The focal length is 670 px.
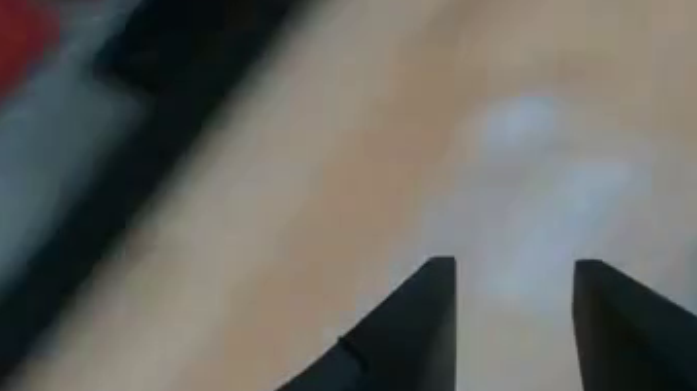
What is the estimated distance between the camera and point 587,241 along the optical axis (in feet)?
0.538

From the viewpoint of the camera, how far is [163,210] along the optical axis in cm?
24.9

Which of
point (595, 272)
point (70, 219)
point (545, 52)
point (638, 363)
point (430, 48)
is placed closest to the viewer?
point (638, 363)

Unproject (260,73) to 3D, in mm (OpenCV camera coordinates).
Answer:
(-32, -46, 259)

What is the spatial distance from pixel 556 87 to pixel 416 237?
60 millimetres

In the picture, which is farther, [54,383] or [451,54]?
[54,383]

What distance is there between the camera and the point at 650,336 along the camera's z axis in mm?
72

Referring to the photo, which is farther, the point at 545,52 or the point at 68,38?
the point at 68,38

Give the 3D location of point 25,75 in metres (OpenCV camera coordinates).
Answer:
(-0.457, -0.175, 1.041)

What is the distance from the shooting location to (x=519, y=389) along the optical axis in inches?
6.18

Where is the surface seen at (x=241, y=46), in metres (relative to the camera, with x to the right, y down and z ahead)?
(-0.038, -0.055, 0.255)

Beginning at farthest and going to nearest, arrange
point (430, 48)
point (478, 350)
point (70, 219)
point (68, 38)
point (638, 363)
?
point (68, 38)
point (70, 219)
point (430, 48)
point (478, 350)
point (638, 363)

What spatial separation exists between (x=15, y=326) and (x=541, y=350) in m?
0.179

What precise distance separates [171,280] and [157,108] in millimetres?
63

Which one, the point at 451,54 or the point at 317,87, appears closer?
the point at 451,54

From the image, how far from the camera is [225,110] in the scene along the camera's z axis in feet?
0.843

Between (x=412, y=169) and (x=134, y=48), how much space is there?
441 millimetres

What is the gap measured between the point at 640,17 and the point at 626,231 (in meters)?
0.069

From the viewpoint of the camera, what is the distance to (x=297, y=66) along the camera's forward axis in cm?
25.1

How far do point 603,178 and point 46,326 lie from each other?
0.632 ft

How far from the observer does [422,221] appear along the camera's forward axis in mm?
192

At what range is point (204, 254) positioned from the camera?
0.755 ft

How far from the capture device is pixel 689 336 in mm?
72
